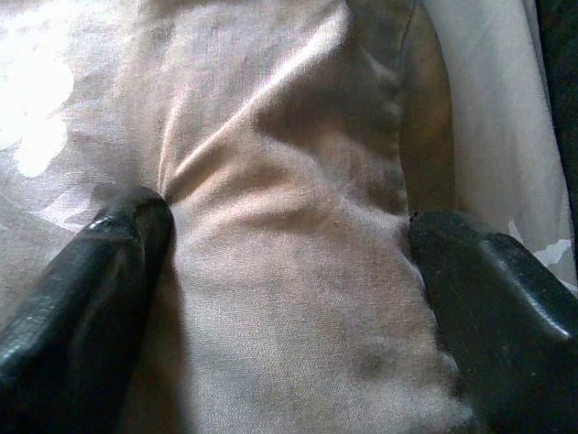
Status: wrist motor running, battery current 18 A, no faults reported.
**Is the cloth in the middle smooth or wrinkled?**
Wrinkled

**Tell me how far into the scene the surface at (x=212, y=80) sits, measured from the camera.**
0.102 metres

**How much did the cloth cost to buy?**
I can't tell the cloth's price from this photo.

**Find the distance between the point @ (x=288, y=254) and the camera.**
0.085 metres

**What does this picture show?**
Two dark gripper fingers are pressed against creased beige cloth, with pale floral shapes on the left.

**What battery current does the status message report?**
The reported battery current is 18 A.

